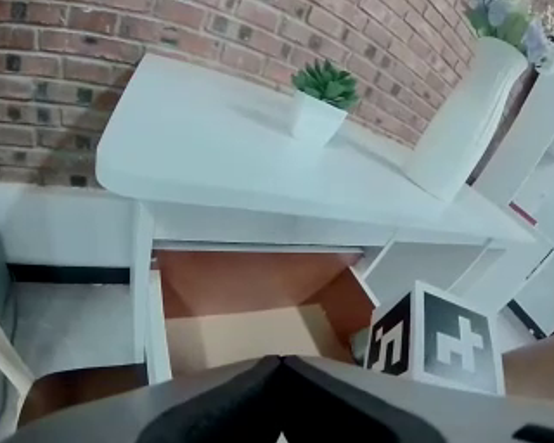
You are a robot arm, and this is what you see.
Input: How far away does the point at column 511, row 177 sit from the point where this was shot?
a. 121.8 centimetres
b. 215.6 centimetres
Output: a
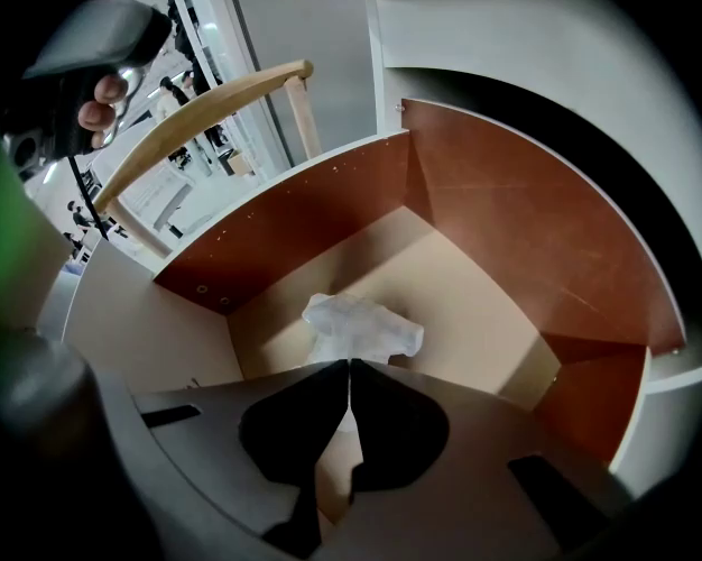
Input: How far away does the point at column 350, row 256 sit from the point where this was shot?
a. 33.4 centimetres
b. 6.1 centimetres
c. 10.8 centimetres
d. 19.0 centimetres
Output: d
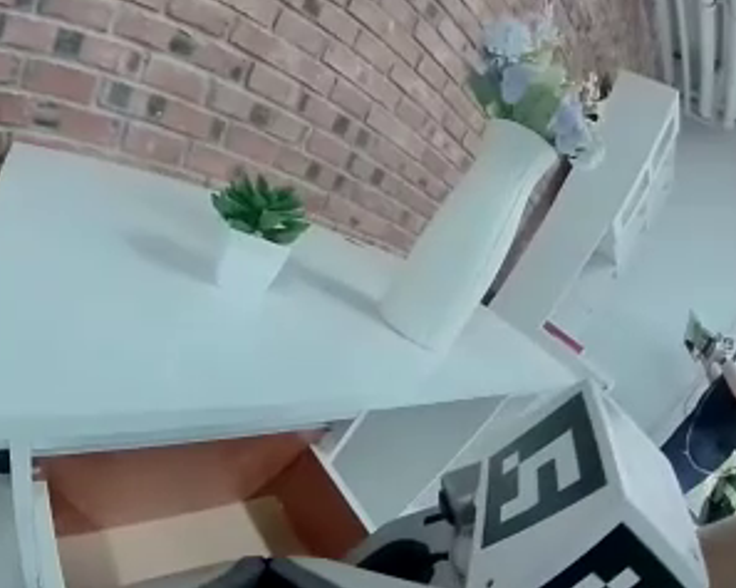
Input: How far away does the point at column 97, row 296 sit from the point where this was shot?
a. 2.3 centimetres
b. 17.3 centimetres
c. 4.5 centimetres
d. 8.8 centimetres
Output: b
